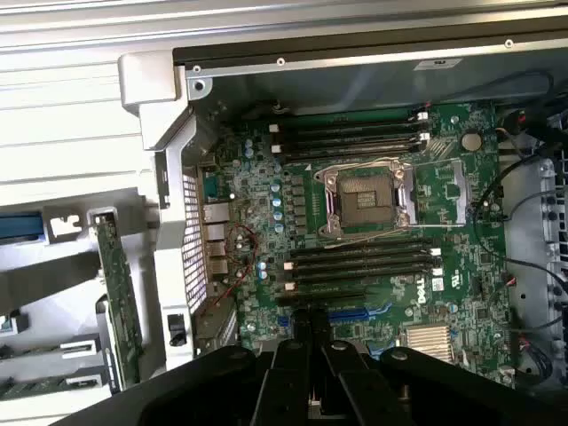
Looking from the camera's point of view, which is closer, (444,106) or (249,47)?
(249,47)

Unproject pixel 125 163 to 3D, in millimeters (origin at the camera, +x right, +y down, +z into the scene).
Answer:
(-169, -57, 372)

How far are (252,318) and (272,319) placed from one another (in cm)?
2.1

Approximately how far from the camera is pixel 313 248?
356 millimetres

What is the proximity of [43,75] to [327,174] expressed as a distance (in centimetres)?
32.2

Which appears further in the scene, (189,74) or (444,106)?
(444,106)

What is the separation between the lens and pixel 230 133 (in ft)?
1.169

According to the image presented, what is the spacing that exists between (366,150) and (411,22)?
5.77 inches

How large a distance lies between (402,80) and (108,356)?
332 millimetres

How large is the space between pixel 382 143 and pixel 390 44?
150mm

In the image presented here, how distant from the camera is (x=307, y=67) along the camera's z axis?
208mm

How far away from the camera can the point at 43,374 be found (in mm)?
369

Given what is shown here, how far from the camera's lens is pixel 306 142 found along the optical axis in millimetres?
354

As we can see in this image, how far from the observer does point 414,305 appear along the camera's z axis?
362 mm

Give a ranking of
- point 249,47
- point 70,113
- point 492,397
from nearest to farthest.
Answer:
point 492,397, point 249,47, point 70,113

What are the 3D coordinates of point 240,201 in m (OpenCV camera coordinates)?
(-0.044, -0.016, 0.358)

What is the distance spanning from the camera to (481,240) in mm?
360

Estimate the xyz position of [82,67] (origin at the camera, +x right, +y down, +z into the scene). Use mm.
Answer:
(-215, -160, 370)

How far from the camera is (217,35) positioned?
36.7cm

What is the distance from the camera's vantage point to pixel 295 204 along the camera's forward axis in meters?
0.351

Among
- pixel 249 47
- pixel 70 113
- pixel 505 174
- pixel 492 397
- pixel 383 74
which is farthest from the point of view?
pixel 70 113

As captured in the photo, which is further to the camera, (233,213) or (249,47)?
(233,213)

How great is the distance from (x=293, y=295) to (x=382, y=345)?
0.109 m
